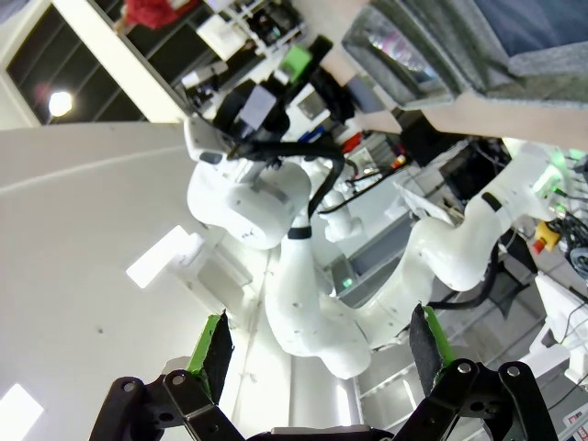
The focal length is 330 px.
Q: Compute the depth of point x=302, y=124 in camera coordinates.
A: Around 557 centimetres.
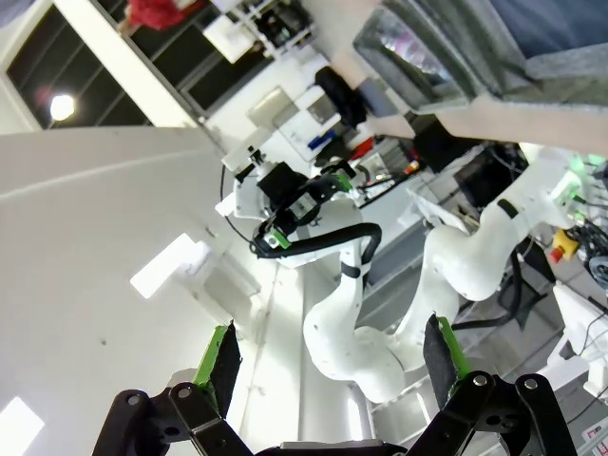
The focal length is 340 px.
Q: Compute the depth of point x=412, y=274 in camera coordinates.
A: Around 492 centimetres.
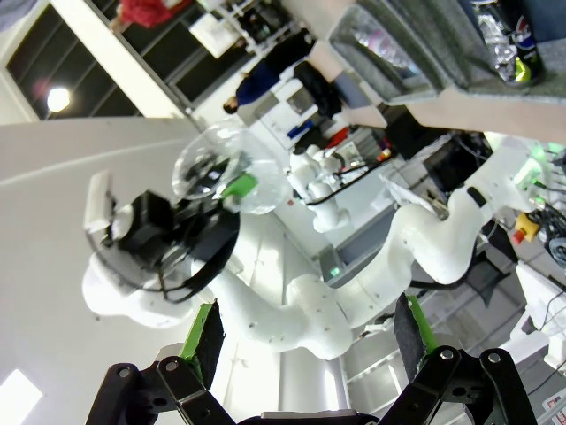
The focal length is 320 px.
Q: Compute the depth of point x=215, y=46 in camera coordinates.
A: Around 433 centimetres.
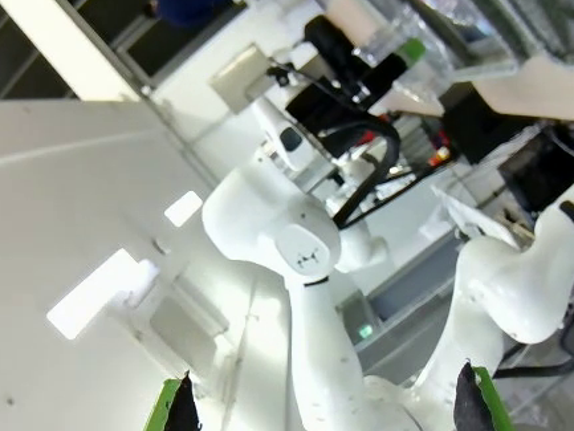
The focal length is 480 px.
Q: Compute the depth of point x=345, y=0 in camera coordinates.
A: Around 180 centimetres.
